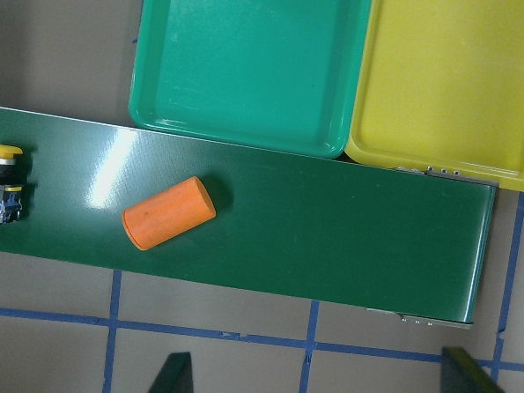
1. Would the yellow tray at (461, 92) have to move leftward in the picture to reach its centre?
Yes
2. If the image centre were the origin and the x-axis pointed right, would the orange cylinder at (180, 207)'s x value be positive or negative?
Negative
